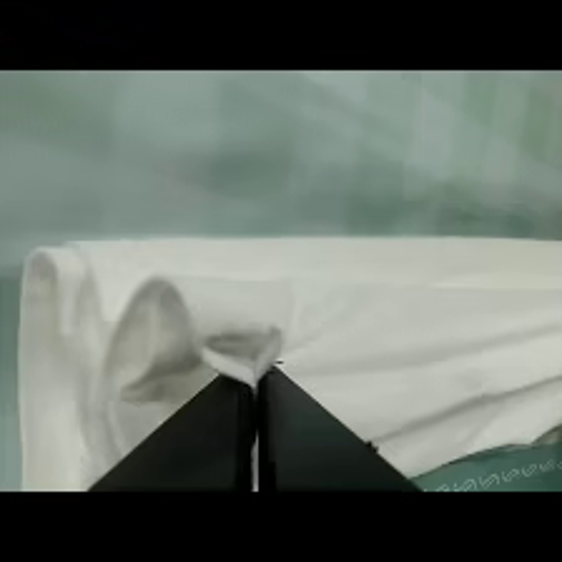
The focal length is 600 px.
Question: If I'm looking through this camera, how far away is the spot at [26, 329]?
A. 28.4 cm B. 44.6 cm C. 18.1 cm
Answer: C. 18.1 cm

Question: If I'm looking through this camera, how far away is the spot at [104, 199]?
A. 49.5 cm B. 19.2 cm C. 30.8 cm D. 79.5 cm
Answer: B. 19.2 cm

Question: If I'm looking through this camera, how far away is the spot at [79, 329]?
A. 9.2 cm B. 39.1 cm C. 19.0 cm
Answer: C. 19.0 cm

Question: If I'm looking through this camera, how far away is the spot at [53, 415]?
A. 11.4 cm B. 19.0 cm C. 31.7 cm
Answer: B. 19.0 cm

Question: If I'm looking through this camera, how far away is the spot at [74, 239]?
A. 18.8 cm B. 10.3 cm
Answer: A. 18.8 cm

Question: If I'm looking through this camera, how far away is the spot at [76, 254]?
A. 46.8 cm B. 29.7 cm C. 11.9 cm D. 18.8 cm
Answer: D. 18.8 cm

